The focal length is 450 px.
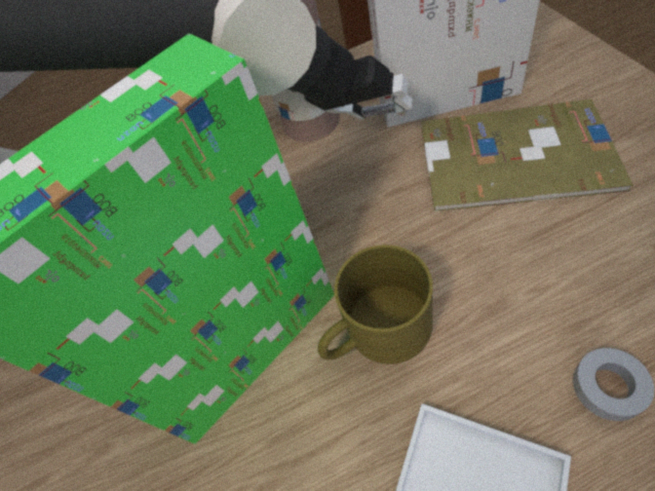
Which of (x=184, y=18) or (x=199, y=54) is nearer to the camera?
(x=199, y=54)

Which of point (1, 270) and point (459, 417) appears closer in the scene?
point (1, 270)

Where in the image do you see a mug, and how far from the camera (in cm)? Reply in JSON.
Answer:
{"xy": [382, 302], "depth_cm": 49.3}

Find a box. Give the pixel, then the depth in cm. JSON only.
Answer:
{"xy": [132, 247], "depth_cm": 27.6}

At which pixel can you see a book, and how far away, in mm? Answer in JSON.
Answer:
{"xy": [521, 156], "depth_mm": 560}

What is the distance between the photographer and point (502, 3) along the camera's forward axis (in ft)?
1.713

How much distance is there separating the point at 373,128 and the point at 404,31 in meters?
0.148

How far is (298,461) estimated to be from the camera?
0.424 m

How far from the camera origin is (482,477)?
38.5 cm

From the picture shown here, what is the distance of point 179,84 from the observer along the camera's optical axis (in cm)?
26.3

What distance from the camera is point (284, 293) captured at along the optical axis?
43.1cm

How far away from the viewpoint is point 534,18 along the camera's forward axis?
54.4 centimetres

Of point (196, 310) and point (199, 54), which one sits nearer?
point (199, 54)

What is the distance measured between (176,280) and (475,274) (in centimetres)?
32.1

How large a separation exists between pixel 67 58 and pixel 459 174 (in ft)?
1.395

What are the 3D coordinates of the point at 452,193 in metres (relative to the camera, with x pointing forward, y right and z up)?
(0.549, 0.153, 0.063)

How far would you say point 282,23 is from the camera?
0.351 m

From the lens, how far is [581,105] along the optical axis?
1.929ft

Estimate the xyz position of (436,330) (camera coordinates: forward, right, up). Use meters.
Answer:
(0.468, 0.113, -0.089)

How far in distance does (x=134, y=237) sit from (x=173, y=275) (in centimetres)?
4.7
